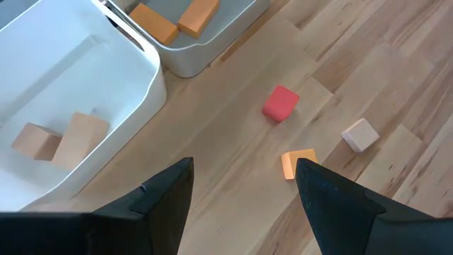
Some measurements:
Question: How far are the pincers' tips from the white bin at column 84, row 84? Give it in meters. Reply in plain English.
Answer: I'd put it at 0.271 m.

